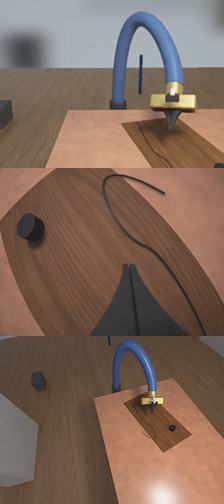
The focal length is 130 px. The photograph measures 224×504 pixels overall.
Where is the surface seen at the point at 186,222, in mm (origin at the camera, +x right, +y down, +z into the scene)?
(116, -47, 181)

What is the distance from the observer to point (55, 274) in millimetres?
191

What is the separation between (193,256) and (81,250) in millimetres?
164

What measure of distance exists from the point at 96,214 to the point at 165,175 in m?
0.145

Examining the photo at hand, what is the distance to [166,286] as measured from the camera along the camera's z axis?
0.549 feet

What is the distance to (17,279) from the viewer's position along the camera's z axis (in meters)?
0.199

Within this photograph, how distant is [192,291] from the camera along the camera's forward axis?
0.160m

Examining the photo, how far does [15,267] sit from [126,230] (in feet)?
0.705

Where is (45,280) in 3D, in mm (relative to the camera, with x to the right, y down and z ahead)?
(-107, 46, 191)

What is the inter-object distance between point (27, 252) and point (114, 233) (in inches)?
6.21

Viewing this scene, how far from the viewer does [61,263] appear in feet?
0.632

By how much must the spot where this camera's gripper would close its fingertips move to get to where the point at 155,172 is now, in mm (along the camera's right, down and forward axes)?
(66, -157, 104)

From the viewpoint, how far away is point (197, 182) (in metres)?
0.191

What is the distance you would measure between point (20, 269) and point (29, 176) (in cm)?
22.8

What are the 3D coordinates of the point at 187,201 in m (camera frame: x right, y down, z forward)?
(0.126, -0.085, 0.187)

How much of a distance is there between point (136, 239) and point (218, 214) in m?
0.160

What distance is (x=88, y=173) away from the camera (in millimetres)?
218

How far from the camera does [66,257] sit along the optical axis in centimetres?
19.3

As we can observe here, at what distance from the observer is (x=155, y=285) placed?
0.170 metres
